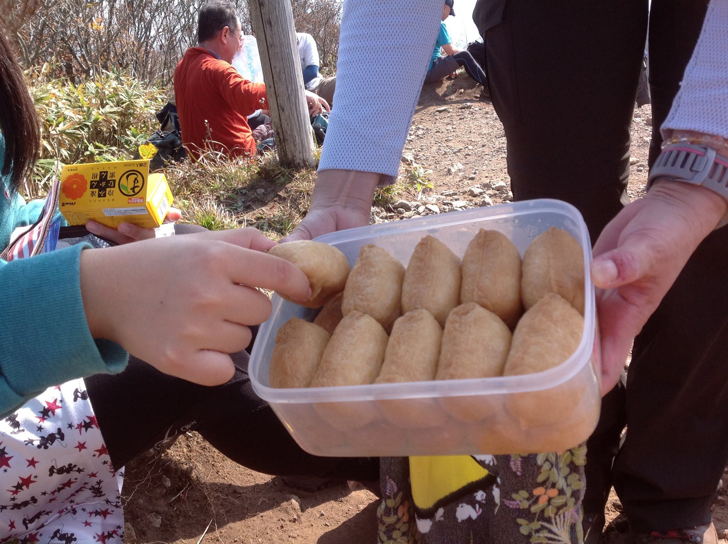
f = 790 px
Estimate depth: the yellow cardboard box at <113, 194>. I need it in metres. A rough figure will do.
0.78
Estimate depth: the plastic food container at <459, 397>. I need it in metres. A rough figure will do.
0.49
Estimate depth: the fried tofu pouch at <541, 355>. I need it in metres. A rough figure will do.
0.50
